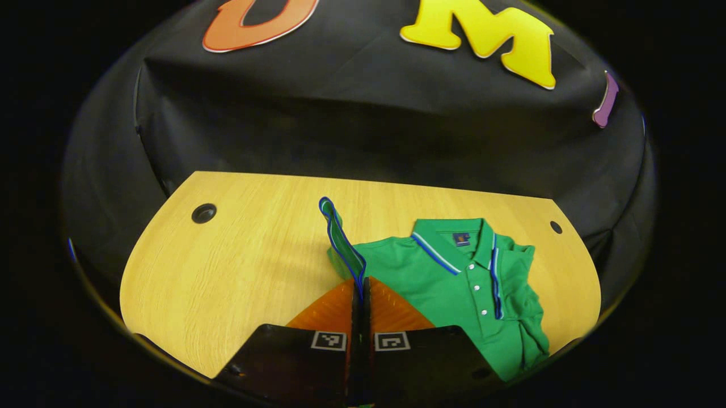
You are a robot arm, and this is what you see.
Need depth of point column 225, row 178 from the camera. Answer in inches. 12.6 in.
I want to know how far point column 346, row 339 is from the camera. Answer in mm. 60 mm.
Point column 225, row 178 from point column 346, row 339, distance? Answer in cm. 41.9 cm.
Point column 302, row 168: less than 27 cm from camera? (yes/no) No.
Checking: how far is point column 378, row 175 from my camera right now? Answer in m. 0.372 m.
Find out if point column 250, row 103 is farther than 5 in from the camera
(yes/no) Yes.
